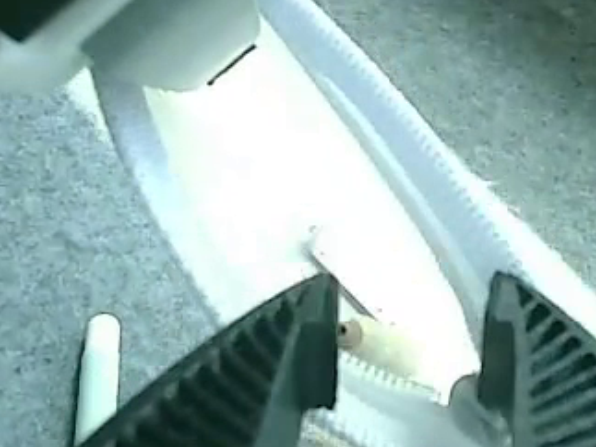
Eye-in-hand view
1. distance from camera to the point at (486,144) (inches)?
Roughly 14.2 inches.
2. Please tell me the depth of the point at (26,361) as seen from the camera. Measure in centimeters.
Roughly 27.6 centimeters.
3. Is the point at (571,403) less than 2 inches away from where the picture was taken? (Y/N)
N.
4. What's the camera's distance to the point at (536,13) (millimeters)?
Roughly 417 millimeters.
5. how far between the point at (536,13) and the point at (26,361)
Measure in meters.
Roughly 0.293 meters.
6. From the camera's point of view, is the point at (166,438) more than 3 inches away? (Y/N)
Y.
